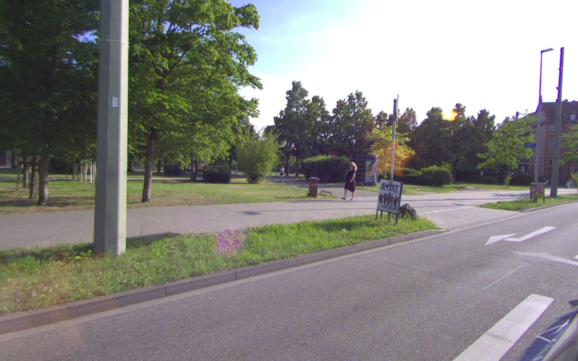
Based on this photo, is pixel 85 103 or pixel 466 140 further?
pixel 466 140

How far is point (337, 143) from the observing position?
47.9 meters

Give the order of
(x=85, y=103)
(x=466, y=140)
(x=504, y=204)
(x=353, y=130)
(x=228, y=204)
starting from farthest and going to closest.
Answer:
(x=466, y=140) > (x=353, y=130) > (x=85, y=103) > (x=504, y=204) > (x=228, y=204)

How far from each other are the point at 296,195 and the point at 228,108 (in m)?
5.63

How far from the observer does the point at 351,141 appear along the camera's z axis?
160ft

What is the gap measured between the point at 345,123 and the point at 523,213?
1544 inches

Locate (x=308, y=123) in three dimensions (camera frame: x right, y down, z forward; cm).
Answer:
(271, -784, 4569)

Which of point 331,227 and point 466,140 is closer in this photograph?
point 331,227

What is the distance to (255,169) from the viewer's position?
28604 mm

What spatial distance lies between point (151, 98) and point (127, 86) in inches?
162

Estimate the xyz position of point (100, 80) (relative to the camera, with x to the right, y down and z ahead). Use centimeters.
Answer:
(-280, -143, 478)

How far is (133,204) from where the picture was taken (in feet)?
33.8

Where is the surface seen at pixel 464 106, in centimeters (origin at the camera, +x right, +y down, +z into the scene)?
(3006, -1219, 5576)

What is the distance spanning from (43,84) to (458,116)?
58.1 m

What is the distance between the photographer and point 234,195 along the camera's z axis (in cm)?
1440

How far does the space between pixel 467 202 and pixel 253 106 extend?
1170cm

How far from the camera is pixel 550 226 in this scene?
10002 millimetres

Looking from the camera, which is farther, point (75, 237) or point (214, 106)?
point (214, 106)

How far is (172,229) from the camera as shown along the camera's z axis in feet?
22.0

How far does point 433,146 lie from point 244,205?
50653mm

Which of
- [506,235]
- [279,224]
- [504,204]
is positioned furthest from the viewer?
[504,204]

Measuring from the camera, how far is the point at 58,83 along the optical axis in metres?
8.83

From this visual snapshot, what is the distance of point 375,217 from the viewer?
9.50m
